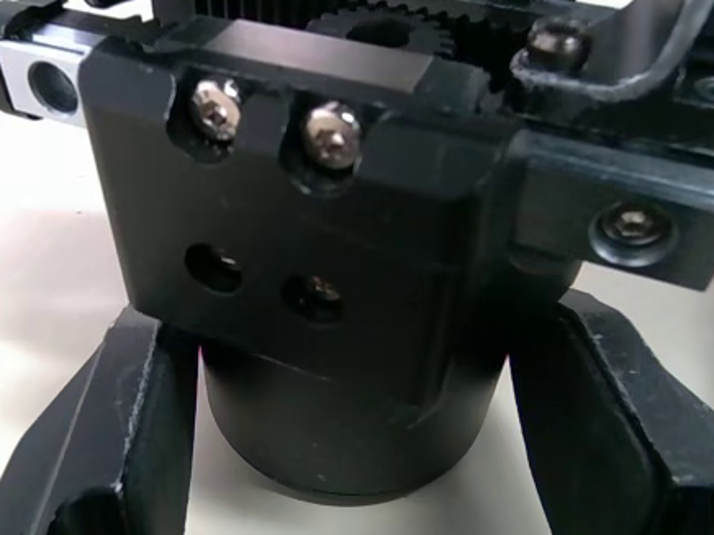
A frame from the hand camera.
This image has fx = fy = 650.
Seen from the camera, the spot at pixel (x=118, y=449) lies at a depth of 0.059 m.
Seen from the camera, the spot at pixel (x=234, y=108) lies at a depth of 0.052 m.
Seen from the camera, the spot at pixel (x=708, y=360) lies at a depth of 0.122 m.
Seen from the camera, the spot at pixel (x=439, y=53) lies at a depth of 0.067 m.
